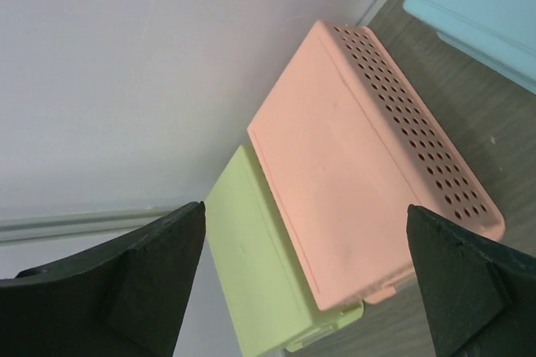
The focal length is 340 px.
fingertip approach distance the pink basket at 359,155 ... 6 inches.
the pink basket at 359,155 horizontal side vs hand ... Right.
